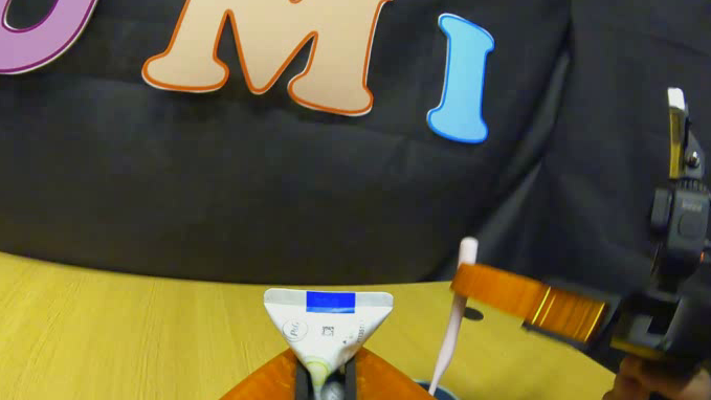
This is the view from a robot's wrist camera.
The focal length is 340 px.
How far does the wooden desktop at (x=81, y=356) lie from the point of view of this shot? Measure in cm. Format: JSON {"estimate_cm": 25.0}
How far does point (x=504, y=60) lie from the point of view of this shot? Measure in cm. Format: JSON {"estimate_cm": 57.8}
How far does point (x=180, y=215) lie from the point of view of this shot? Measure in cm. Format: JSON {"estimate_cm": 43.1}
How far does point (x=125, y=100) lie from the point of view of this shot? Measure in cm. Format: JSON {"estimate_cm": 34.0}
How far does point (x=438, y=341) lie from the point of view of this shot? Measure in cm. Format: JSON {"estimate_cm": 50.7}
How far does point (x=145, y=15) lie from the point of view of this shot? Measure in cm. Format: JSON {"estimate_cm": 30.5}
